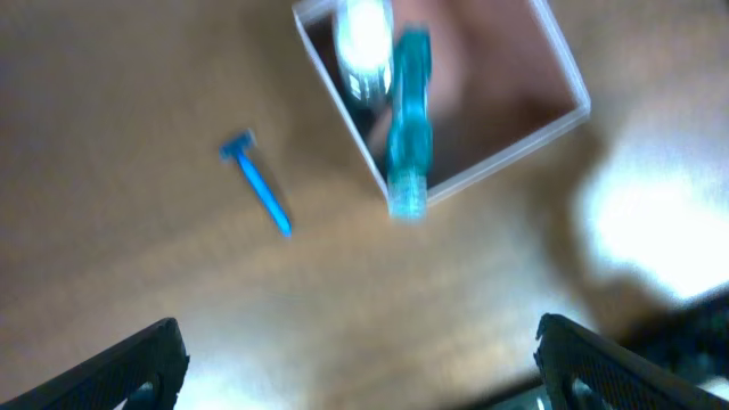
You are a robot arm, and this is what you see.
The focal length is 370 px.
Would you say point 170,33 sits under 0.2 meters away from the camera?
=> no
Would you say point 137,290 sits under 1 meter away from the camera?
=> yes
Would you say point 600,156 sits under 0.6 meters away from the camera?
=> yes
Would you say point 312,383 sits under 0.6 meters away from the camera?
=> yes
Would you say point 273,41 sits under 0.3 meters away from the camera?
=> no
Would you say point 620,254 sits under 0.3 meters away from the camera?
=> no
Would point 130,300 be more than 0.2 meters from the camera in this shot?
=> yes
